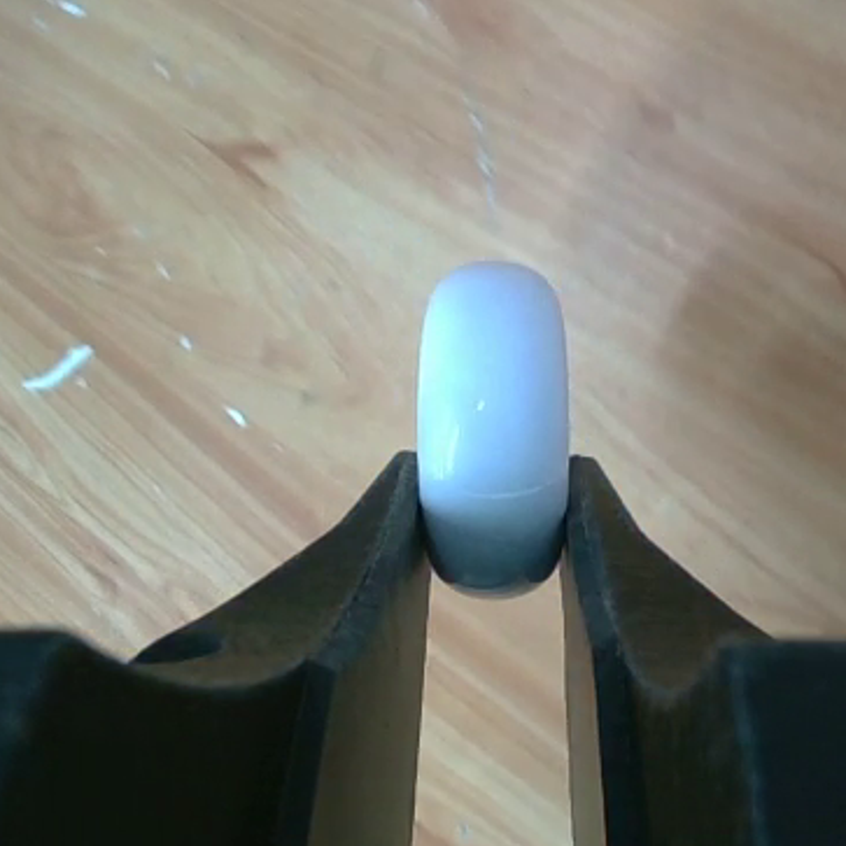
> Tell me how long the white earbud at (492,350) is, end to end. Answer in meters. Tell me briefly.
From one end to the other, the white earbud at (492,350) is roughly 0.045 meters.
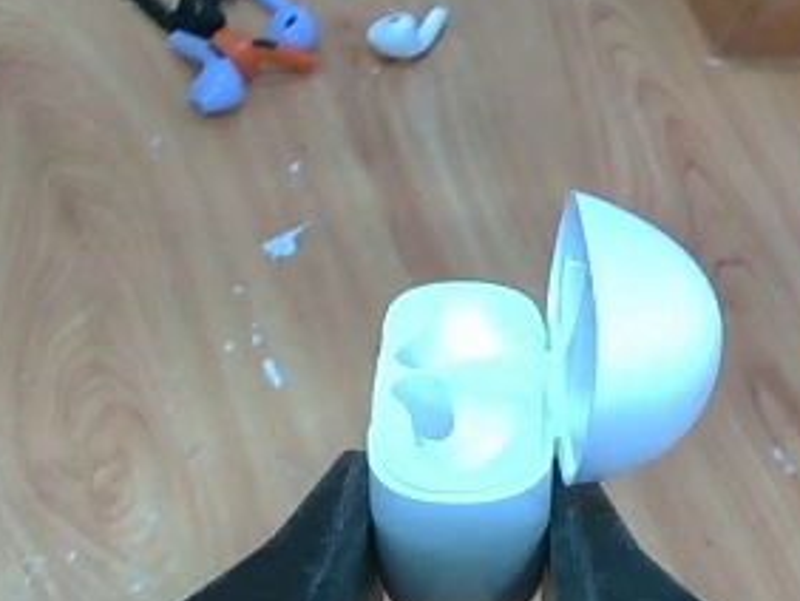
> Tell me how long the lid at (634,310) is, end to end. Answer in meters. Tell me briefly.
From one end to the other, the lid at (634,310) is roughly 0.029 meters.
